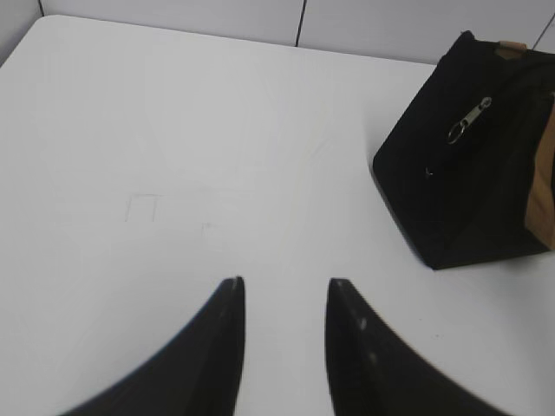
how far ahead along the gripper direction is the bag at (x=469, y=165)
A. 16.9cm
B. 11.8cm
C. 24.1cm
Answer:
C
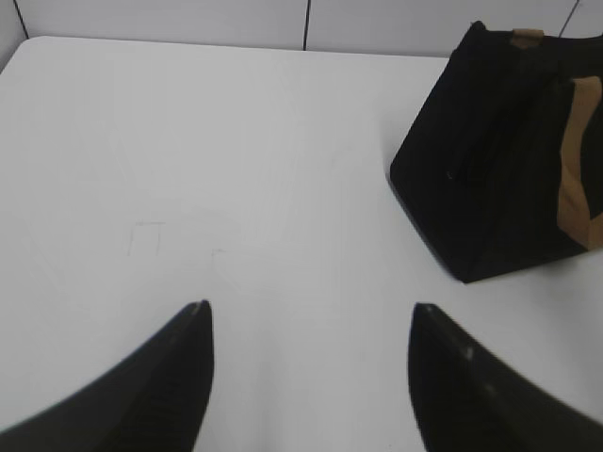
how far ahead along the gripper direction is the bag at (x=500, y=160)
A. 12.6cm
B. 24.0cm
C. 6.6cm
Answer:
B
